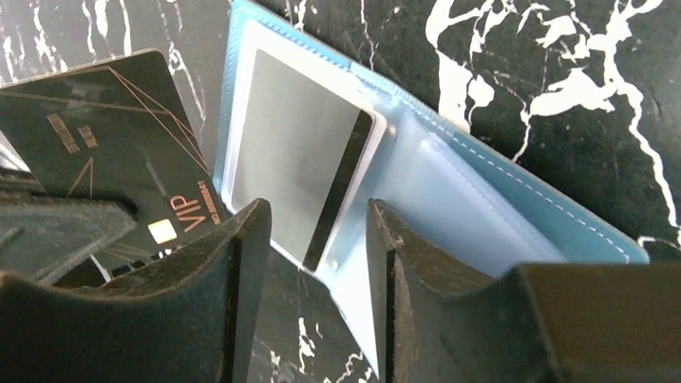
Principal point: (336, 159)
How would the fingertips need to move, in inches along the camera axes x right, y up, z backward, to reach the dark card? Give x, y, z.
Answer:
(-2.9, 1.2, 0.6)
